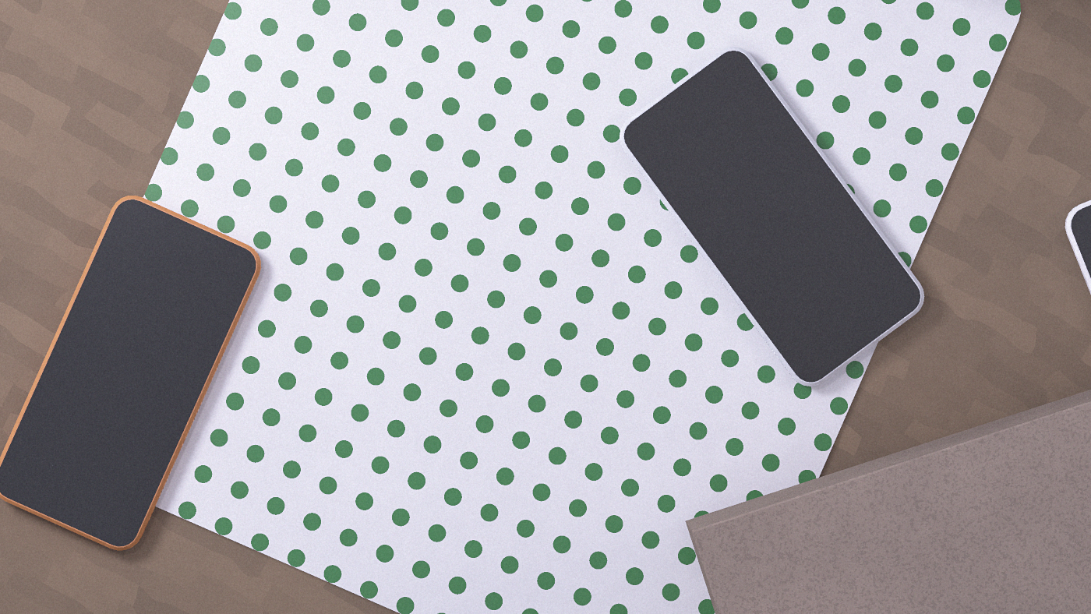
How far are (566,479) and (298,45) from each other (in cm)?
24.2

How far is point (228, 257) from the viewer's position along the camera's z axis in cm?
200.2

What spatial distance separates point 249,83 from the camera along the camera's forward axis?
201.0 cm

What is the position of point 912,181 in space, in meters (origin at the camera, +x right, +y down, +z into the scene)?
(0.173, -0.060, 2.010)

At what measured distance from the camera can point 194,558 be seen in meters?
2.01

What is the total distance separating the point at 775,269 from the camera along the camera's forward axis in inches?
78.80

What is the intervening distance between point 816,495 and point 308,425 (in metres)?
0.25

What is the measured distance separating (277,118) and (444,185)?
86mm

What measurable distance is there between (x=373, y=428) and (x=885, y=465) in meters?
0.25

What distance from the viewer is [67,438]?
6.567ft

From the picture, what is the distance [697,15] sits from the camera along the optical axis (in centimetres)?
201.0

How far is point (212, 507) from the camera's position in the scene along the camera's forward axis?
201.0 centimetres

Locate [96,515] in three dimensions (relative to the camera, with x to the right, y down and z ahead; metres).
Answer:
(-0.212, 0.098, 2.002)

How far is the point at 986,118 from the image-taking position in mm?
2011

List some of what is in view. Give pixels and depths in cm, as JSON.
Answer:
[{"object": "phone", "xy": [127, 372], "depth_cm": 200.2}]
